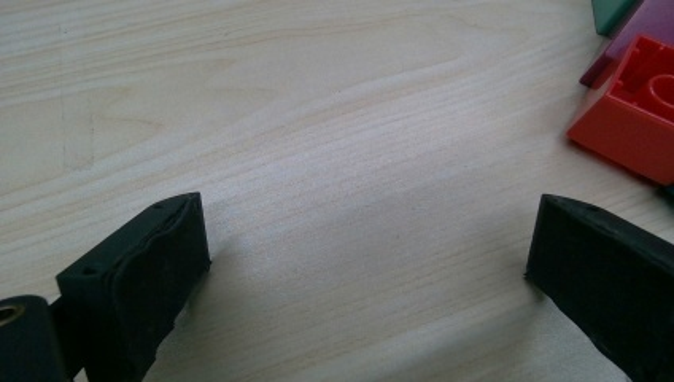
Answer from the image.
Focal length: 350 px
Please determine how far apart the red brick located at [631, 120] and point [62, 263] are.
Roughly 16.9 centimetres
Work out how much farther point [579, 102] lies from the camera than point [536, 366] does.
Roughly 3.7 centimetres
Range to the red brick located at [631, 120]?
Roughly 9.6 centimetres
